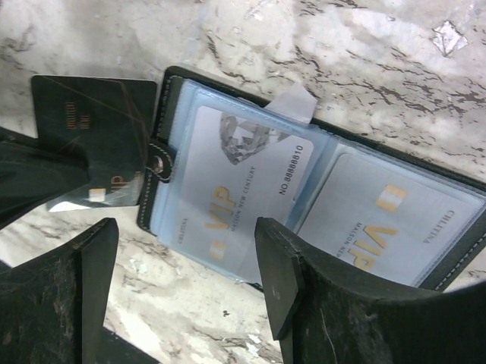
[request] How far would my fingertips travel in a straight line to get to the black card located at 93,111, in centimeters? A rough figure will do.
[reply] 7 cm
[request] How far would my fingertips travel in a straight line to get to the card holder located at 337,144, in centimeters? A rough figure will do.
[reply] 7 cm
